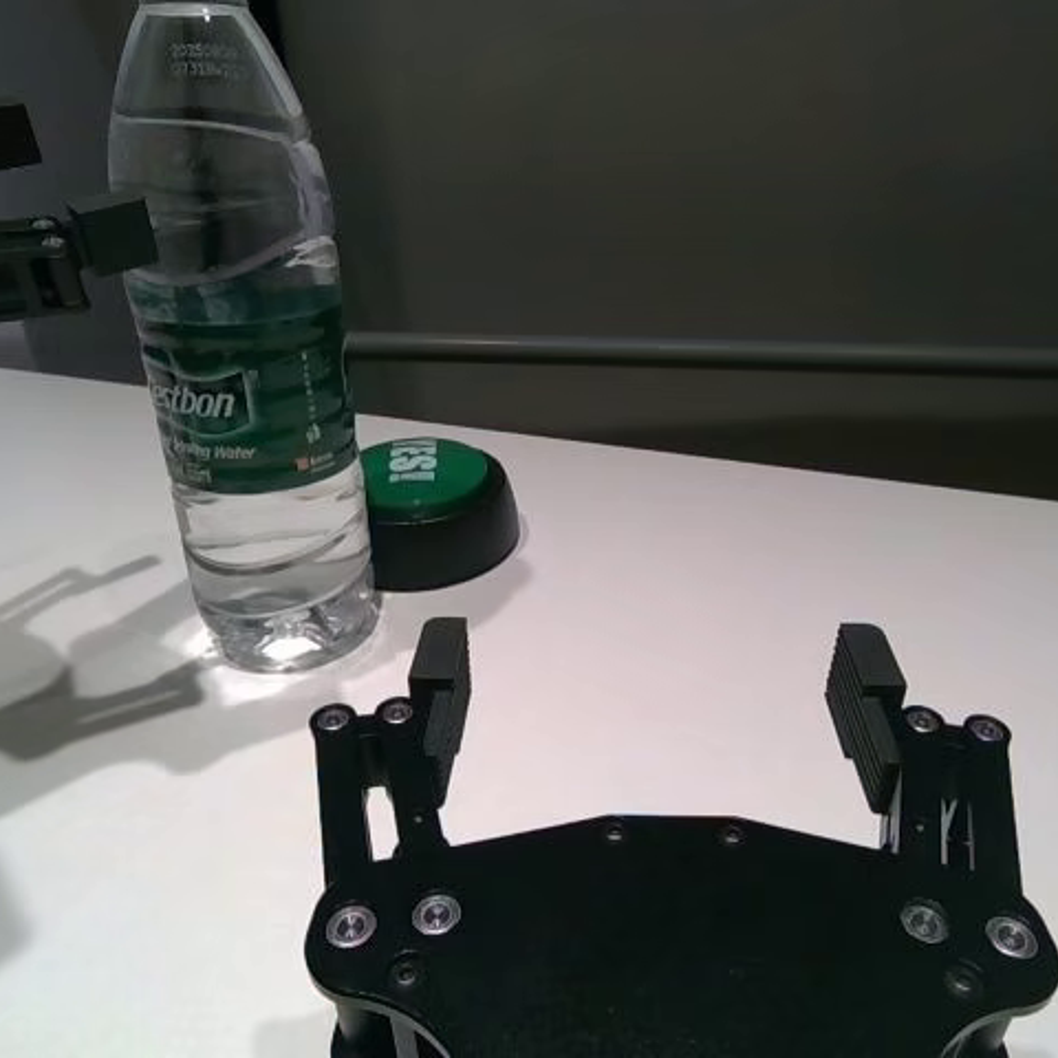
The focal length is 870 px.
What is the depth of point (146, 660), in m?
0.315
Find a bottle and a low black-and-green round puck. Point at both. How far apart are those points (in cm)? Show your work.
Bottle: pixel (239, 307), depth ≈ 24.7 cm
Low black-and-green round puck: pixel (444, 519), depth ≈ 34.2 cm
Offset across the image ≈ 7.2 cm
Depth offset = 34.2 − 24.7 = 9.5 cm
Distance = √(offset across the image² + depth offset²) = √(7.2² + 9.5²) = 11.9 cm
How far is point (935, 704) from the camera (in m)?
0.294
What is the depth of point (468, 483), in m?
0.356
